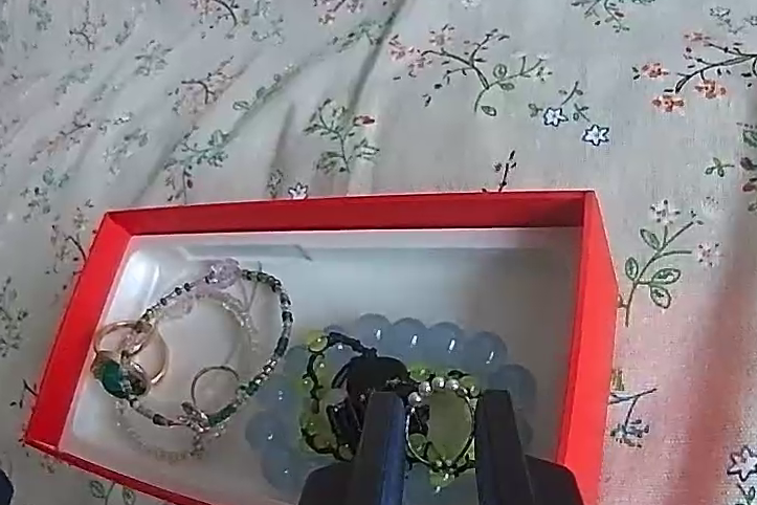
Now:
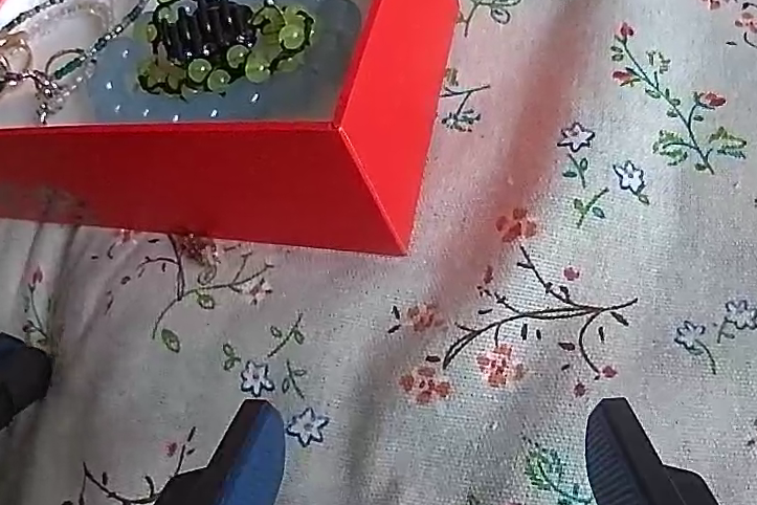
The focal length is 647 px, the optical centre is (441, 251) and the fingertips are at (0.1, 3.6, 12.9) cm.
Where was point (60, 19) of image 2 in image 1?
[189, 304]
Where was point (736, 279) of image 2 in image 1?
out of view
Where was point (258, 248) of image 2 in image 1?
out of view
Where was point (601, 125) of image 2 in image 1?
out of view
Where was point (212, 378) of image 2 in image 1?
out of view
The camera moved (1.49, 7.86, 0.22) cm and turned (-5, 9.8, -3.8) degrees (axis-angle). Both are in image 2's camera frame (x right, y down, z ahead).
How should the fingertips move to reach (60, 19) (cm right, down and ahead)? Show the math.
In image 1: (189, 304)
Lens distortion: too large to triangulate
Depth by eye ~ 19.6 cm
Right of the camera ~ -14.0 cm
Down from the camera ~ -8.5 cm
From the fingertips = (right, down, depth) - fingertips = (-14.0, -8.5, 19.6) - (0.1, 3.6, 12.9) = (-14.1, -12.1, 6.7) cm
Between the fingers? no
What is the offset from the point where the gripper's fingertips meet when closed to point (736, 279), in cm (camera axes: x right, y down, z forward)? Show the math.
In image 1: out of view, so can't triangulate
Depth by eye ~ 15.4 cm
Right of the camera ~ 7.6 cm
Down from the camera ~ 0.7 cm
From the fingertips = (right, down, depth) - fingertips = (7.6, 0.7, 15.4) - (0.1, 3.6, 12.9) = (7.5, -2.9, 2.5) cm
Between the fingers? no
